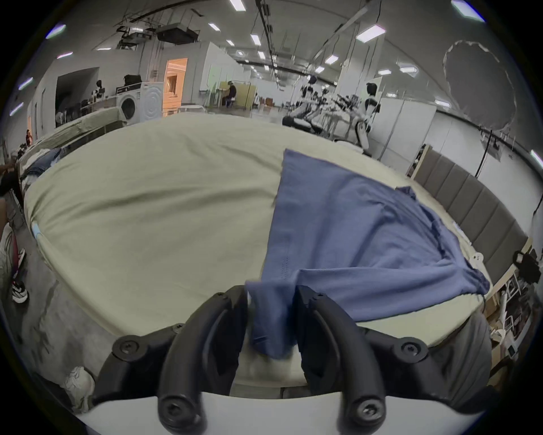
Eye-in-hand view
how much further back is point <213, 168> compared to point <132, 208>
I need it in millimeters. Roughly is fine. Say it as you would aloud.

One hundred four millimetres.

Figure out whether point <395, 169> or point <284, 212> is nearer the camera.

Point <284, 212>.

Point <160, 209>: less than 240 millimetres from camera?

Yes.

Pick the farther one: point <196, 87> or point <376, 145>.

Point <196, 87>.

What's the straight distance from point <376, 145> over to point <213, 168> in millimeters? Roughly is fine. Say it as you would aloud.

Four thousand two hundred thirty-seven millimetres.

